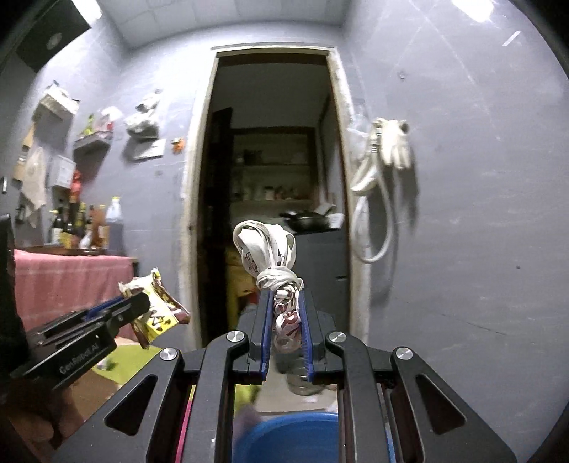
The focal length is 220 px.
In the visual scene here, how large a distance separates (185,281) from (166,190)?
1.309ft

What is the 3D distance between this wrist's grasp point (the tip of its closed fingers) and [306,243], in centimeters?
110.4

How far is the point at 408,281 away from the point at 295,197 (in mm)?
1625

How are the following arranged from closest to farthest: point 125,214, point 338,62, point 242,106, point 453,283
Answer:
point 453,283 → point 125,214 → point 338,62 → point 242,106

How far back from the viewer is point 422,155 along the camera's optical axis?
560 mm

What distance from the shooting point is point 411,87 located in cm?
52.6

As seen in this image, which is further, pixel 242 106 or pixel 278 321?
pixel 242 106

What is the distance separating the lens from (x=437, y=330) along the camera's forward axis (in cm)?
48.6

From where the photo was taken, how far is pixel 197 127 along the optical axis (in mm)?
868

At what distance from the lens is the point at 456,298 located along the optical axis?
427 millimetres

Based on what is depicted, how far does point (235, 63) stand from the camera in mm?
1031

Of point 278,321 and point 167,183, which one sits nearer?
point 278,321

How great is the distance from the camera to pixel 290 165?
7.179ft

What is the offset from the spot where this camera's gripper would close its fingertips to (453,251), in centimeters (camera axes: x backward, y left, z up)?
(-32.4, -45.7, 0.0)

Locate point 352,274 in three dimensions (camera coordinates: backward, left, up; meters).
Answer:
(-0.892, -0.298, -0.155)

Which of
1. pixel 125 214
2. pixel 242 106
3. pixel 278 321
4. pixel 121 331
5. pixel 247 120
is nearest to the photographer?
pixel 278 321

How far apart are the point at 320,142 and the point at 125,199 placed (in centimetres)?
188.5

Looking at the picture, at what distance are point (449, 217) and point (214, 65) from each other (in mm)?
1349

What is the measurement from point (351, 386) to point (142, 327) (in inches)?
6.93

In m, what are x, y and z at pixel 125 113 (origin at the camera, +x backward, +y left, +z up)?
(-0.848, 0.890, 0.700)

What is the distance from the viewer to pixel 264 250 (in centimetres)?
14.0

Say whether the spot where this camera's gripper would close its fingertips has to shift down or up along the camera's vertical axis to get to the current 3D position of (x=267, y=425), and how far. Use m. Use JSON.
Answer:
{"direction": "down", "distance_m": 0.345}

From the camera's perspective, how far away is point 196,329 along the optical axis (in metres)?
0.826

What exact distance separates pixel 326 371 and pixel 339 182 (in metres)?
1.682

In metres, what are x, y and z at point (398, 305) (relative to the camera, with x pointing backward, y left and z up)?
(-0.738, -0.450, -0.265)

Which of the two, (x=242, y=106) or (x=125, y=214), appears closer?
(x=125, y=214)

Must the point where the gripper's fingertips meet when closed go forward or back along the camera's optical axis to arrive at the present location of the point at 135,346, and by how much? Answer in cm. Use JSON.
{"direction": "forward", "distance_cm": 29.5}
